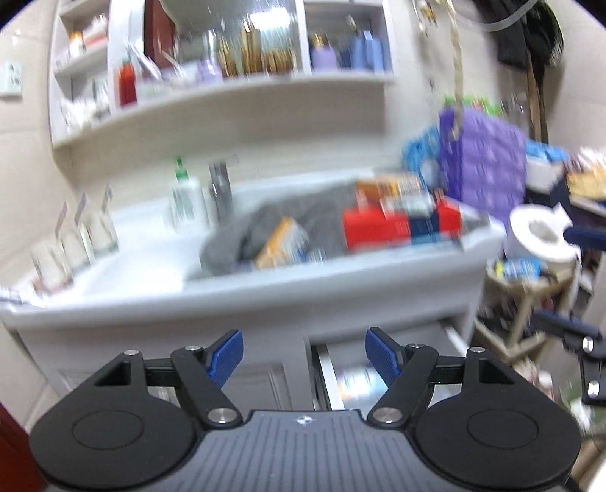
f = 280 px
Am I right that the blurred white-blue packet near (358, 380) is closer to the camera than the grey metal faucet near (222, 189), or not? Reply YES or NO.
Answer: YES
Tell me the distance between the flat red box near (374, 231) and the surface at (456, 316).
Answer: Roughly 23.7 cm.
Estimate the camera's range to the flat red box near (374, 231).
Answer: That's 44.2 cm.
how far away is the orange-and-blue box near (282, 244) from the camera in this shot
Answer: 60.2 cm.
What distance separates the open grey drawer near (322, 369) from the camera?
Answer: I'd estimate 43.8 cm.
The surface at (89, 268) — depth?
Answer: Around 52.8 cm.
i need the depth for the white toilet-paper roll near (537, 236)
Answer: It's about 55.5 cm away.
